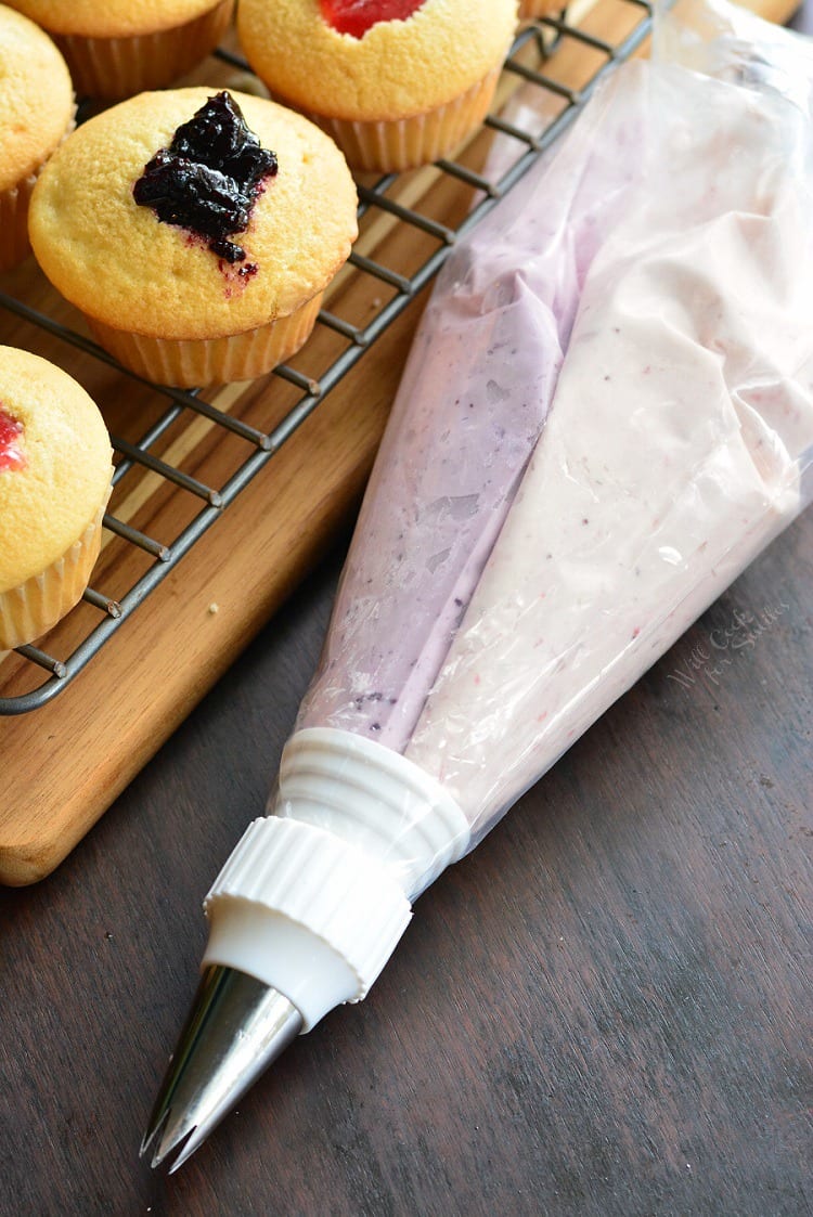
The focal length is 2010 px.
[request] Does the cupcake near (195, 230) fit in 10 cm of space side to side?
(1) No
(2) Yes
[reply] (2)
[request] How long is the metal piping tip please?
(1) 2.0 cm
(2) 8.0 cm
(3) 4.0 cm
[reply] (3)
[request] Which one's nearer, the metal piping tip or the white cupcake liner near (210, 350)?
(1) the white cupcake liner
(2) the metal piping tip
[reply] (2)
